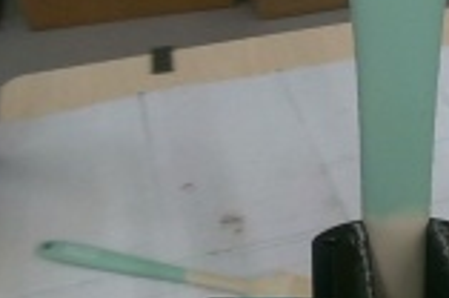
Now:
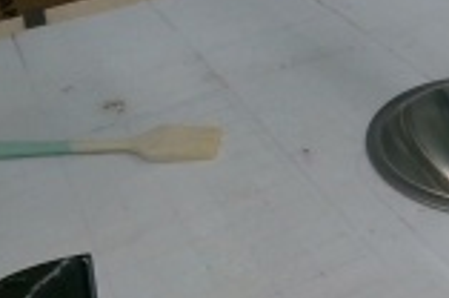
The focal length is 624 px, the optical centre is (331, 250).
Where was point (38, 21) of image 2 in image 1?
[165, 65]
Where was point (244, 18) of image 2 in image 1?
hidden
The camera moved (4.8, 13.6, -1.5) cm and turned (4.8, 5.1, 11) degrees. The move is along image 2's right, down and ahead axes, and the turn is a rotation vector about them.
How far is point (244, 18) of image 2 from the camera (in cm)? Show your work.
In image 1: hidden, so can't triangulate
Depth by eye ≈ 53.3 cm
